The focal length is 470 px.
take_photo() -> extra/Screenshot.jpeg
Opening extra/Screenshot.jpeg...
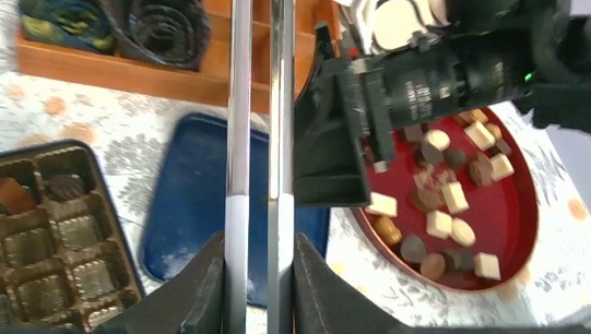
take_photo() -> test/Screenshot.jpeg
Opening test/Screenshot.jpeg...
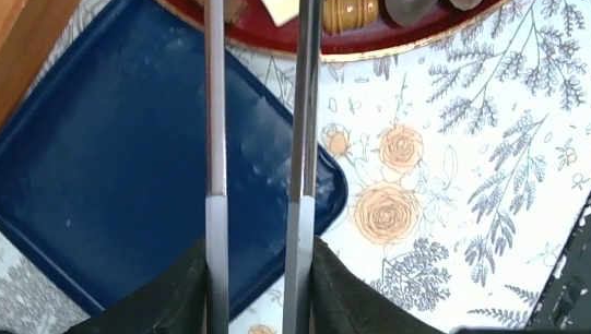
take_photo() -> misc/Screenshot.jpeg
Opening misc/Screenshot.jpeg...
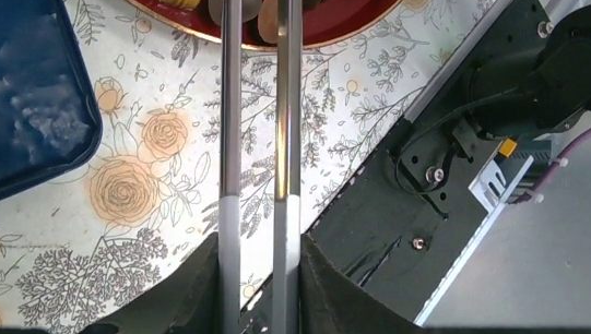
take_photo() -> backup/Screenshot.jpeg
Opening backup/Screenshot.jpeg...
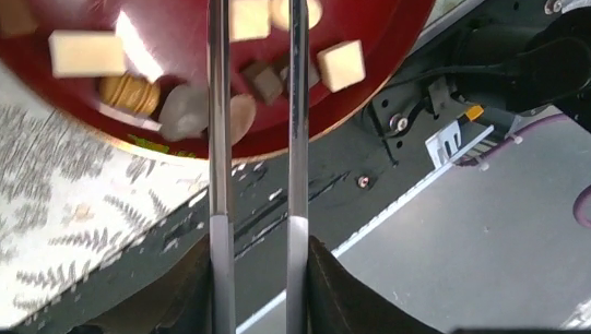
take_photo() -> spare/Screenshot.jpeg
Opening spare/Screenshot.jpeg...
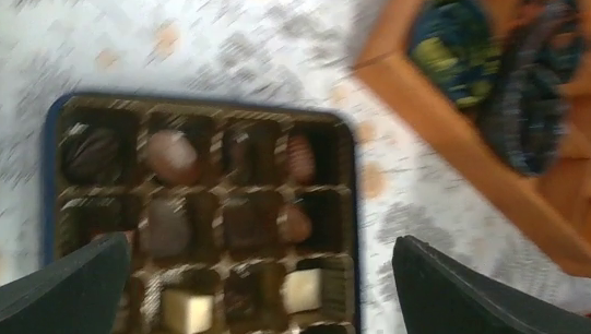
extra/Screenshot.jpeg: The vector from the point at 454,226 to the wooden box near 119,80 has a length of 424 millimetres.
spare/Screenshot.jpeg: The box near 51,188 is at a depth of 209 millimetres.
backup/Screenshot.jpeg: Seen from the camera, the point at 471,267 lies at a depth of 503 millimetres.
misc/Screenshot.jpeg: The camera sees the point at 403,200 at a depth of 361 millimetres.
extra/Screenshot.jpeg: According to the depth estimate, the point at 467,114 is 674 millimetres from the camera.
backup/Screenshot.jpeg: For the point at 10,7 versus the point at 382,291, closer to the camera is the point at 10,7.
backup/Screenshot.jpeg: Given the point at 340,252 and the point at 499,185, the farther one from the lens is the point at 499,185.
